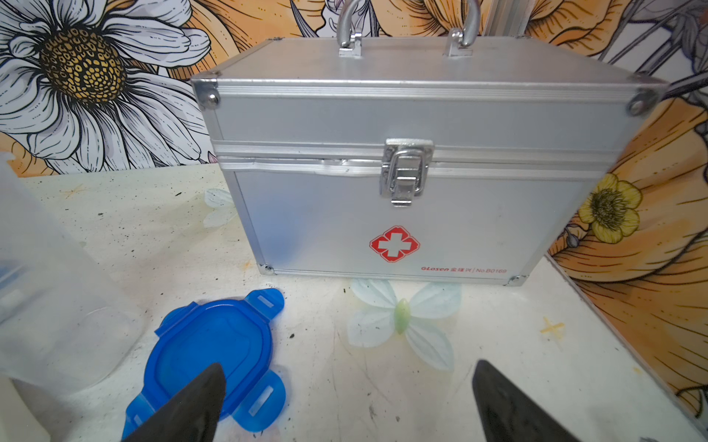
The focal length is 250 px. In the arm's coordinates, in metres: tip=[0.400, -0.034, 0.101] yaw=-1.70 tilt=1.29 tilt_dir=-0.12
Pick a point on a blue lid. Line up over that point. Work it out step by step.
Blue lid: at (219, 332)
Where the gripper would land: (352, 433)
Error right in the image ≈ -0.108 m
Error up in the image ≈ 0.060 m
Image right, in the arm's axes = (cos(yaw), sin(yaw)) = (cos(-1.70), sin(-1.70)) = (-0.129, -0.992)
Image up, in the arm's axes = (-sin(yaw), cos(yaw)) = (0.992, -0.129)
Move = error right × image right + error up × image up = -0.108 × (-0.129, -0.992) + 0.060 × (0.992, -0.129) = (0.073, 0.099) m
Goal = tip + move = (0.400, -0.034) + (0.073, 0.099) = (0.473, 0.065) m
Distance to move = √(0.073² + 0.099²) = 0.123 m
Already lined up (within 0.02 m)? 0.123 ≥ 0.02, so no
